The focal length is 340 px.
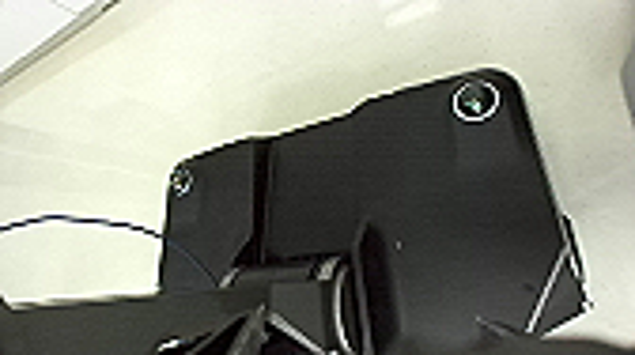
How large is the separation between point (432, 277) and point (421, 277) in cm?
1.4

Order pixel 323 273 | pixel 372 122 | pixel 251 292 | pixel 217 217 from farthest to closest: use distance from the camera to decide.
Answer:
pixel 217 217, pixel 372 122, pixel 323 273, pixel 251 292

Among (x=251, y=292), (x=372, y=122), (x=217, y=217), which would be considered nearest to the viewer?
(x=251, y=292)

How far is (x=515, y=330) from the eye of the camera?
379 mm

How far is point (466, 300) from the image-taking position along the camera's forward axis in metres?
0.410

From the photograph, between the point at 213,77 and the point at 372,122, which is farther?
the point at 213,77

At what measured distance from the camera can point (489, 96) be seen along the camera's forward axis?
1.437ft

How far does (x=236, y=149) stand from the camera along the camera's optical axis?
0.638 meters

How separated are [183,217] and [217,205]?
8.9 centimetres

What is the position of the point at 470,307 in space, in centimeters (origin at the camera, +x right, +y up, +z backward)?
(18.3, -15.6, -40.7)

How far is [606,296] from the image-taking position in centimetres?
55.8

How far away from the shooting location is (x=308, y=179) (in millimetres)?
587

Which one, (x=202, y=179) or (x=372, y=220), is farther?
(x=202, y=179)

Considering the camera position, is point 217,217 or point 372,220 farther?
point 217,217

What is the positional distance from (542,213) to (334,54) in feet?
2.143

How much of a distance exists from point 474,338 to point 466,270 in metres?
0.077

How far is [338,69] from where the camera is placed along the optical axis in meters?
0.883

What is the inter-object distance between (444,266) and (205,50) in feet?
3.290

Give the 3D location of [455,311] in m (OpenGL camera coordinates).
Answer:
(0.167, -0.163, -0.413)

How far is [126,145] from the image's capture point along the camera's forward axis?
4.030 feet

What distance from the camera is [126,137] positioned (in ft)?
4.053

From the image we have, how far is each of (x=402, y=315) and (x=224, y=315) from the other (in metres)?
0.241

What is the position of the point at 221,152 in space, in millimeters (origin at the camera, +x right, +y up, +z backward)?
(-183, 47, -654)
